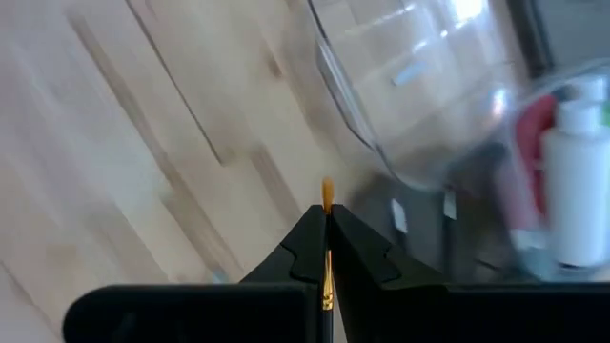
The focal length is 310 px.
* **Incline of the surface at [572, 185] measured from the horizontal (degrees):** 64
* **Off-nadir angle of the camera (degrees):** 17
